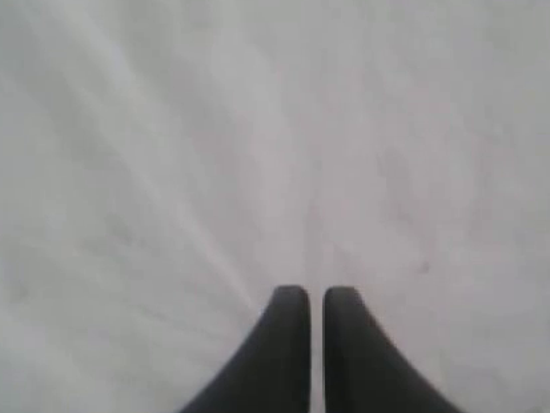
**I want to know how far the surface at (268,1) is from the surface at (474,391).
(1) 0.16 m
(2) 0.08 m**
(1)

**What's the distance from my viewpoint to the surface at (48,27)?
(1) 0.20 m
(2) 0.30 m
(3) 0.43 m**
(1)

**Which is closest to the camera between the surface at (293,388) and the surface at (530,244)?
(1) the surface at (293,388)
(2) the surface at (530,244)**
(1)

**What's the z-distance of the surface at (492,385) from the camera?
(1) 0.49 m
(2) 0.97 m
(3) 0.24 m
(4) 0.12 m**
(3)

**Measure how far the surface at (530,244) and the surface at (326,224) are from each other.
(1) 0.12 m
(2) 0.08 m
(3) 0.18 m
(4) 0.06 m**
(2)

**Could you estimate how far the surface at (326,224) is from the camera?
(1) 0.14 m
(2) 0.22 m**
(2)

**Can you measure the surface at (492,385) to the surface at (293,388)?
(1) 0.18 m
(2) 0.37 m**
(1)

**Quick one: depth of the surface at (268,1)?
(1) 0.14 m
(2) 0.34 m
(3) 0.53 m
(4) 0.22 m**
(4)

